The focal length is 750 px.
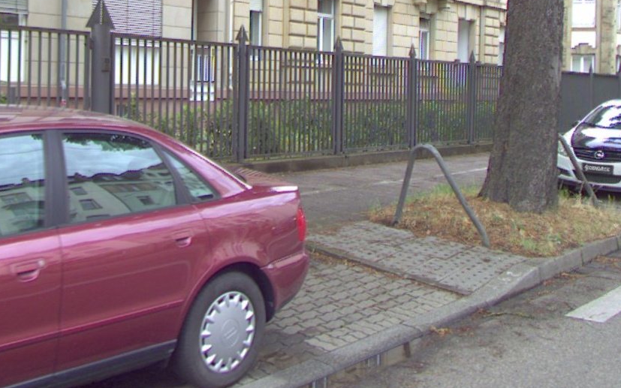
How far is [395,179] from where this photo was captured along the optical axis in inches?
453

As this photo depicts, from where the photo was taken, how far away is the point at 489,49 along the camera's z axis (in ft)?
101

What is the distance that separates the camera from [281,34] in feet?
68.7

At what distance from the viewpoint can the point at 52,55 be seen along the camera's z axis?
14.9 m

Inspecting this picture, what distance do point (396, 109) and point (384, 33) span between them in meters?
10.6

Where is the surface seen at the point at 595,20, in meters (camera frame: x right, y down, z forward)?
(15.36, -9.27, 43.47)

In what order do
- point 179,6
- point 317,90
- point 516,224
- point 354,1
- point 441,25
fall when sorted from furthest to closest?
point 441,25 → point 354,1 → point 179,6 → point 317,90 → point 516,224

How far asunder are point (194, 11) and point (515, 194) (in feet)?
41.1

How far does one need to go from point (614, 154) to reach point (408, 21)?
15.7 m

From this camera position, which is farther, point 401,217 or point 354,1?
point 354,1

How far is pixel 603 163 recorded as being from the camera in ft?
37.8

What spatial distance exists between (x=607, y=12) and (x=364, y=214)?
127 ft

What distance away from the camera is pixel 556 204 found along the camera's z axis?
8.72 meters

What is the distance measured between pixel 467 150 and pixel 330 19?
8.09m

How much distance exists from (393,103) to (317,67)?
3016mm

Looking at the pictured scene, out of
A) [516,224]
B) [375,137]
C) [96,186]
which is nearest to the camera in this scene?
[96,186]

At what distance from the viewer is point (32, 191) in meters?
4.60

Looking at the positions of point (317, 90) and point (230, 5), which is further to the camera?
point (230, 5)

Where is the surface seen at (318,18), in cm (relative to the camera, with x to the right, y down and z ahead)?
(22, -495, 2185)

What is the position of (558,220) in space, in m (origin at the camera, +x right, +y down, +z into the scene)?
(2.52, 0.23, 8.44)

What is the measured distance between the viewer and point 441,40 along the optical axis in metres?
28.2

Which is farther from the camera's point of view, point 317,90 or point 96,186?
point 317,90

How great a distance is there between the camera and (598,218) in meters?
8.78
